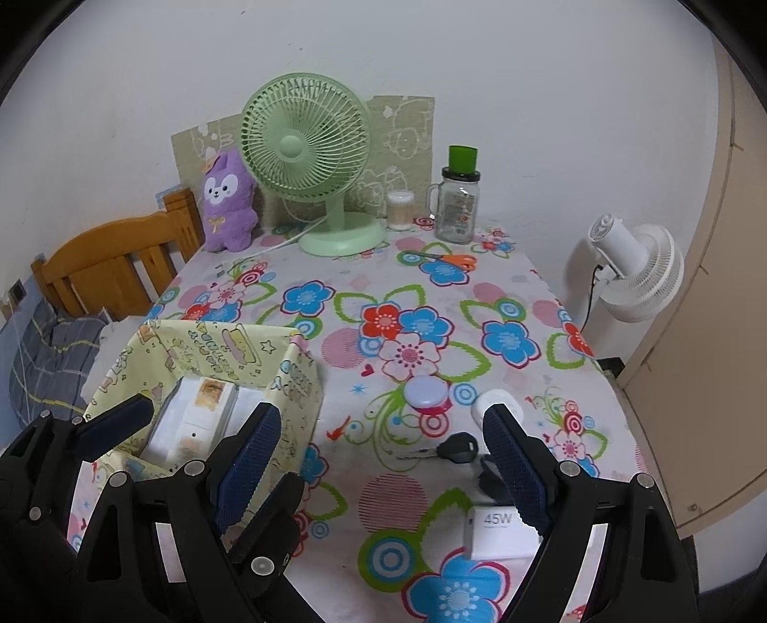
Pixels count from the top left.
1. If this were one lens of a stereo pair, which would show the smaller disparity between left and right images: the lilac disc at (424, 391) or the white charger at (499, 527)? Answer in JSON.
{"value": "the lilac disc"}
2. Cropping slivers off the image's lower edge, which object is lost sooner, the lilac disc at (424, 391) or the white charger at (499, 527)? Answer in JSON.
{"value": "the white charger"}
